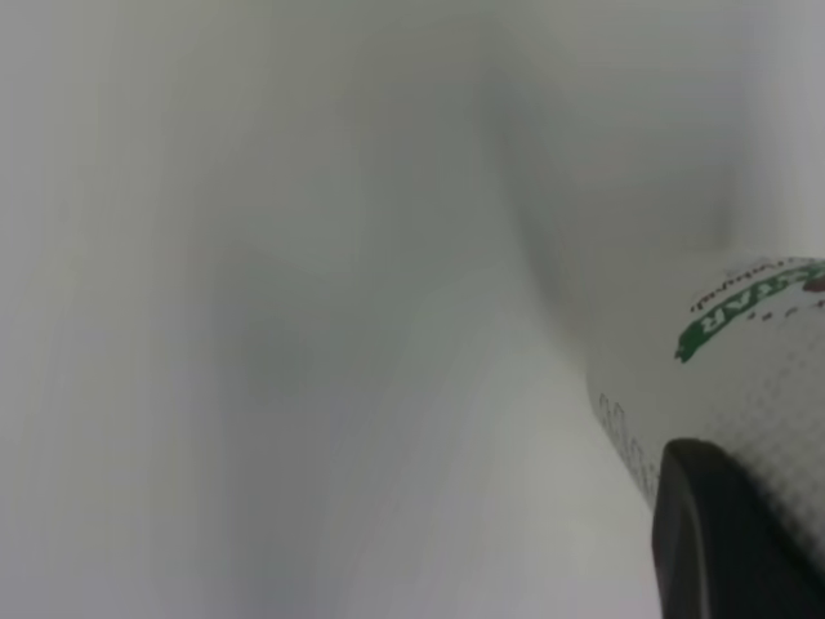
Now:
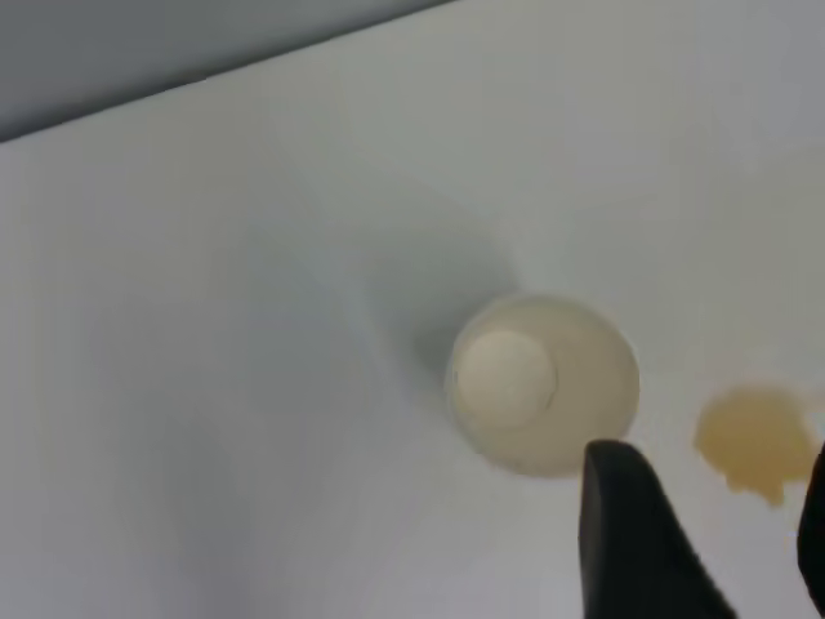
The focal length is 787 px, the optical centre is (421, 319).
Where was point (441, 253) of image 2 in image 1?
[548, 67]
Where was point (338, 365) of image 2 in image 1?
[321, 248]
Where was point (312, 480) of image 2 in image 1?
[250, 432]
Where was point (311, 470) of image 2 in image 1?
[250, 415]
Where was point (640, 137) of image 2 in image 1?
out of view
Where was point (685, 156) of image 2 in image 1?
out of view
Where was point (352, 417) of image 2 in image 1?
[333, 341]
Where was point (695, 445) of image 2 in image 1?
out of view
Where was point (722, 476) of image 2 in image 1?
out of view
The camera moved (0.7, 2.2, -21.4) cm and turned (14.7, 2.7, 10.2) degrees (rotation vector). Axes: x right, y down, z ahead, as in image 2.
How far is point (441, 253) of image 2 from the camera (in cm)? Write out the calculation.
In image 1: (548, 67)
Lens distortion: small
With the camera's turn undone = (548, 67) rotated by (-14.7, -2.7, -10.2) degrees = (478, 263)
Shift in x = 478 − 441 = 37 px
Pixels from centre = 478 − 421 = 57 px
Depth = (focal length × move right − pixels from centre × move ahead) / shift = (787 × 0.7 − 57 × (-21.4)) / 37 = (550.9 − (-1219.8)) / 37 = 1770.7 / 37 = 47.9 cm
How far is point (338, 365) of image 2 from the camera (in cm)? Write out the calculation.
In image 1: (321, 248)
Lens distortion: small
With the camera's turn undone = (321, 248) rotated by (-14.7, -2.7, -10.2) degrees = (289, 473)
Shift in y = 473 − 365 = 108 px
Pixels from centre = 473 − 319 = 154 px
Depth = (focal length × move down − pixels from centre × move ahead) / shift = (787 × 2.2 − 154 × (-21.4)) / 108 = (1731.4 − (-3295.6)) / 108 = 5027 / 108 = 46.5 cm
